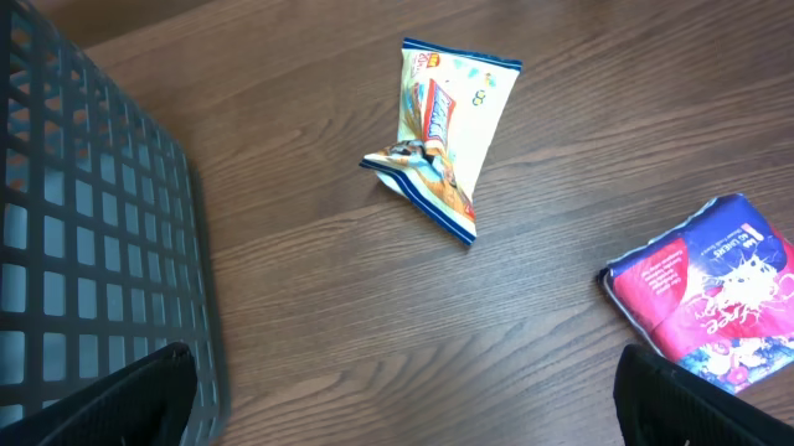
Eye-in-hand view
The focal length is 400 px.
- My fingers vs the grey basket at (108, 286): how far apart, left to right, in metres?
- To line the gripper up with the grey basket at (108, 286), it needs to move 0.198 m left.
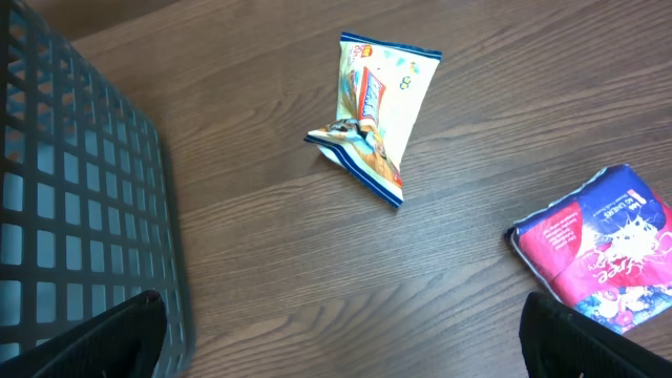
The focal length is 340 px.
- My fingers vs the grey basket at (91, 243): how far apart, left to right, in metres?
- To line the gripper up with the grey basket at (91, 243), it needs to move 0.198 m left.
